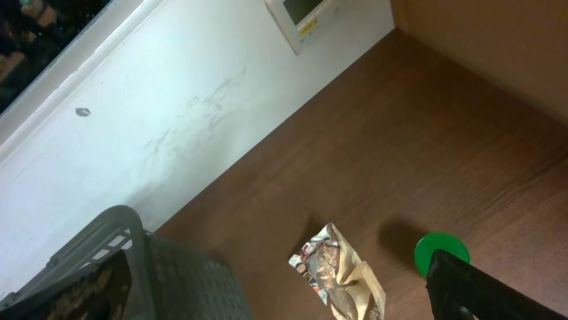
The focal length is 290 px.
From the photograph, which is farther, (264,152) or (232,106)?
(264,152)

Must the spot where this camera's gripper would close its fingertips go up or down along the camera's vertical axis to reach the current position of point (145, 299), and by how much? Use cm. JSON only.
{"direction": "down", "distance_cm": 12.0}

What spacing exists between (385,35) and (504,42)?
268 mm

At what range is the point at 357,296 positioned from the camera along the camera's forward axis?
17.29 inches

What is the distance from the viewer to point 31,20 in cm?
49.1

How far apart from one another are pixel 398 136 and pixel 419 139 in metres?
0.038

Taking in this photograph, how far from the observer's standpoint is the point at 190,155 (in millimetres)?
633

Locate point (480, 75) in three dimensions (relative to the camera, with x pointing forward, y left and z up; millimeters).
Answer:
(530, -370, 156)

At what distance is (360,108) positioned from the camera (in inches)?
24.32

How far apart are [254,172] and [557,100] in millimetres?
555

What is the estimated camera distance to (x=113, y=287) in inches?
3.33

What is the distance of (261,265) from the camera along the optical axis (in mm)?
575

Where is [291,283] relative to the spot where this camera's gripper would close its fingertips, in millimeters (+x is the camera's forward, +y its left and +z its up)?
(439, -19, -195)

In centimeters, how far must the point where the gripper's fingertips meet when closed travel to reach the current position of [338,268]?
41.4

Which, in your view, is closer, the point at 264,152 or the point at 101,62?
the point at 101,62

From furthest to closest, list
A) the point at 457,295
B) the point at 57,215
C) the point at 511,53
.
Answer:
the point at 57,215 > the point at 511,53 > the point at 457,295

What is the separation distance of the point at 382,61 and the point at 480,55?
19.0cm

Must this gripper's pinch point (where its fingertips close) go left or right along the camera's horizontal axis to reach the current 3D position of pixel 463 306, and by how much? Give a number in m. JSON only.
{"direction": "right", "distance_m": 0.050}

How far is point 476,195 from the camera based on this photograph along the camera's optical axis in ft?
1.498

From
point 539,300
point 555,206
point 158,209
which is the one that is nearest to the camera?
point 539,300

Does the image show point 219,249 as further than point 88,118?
Yes

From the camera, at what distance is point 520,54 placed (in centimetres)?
43.3

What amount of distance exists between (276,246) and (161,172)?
0.969 feet

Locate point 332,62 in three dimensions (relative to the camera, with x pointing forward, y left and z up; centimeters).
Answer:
(64.4, -11.4, 21.6)

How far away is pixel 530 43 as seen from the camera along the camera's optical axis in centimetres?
40.8

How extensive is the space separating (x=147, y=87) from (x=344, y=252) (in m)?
0.426

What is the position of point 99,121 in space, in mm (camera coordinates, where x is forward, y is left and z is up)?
(487, 309, 64)
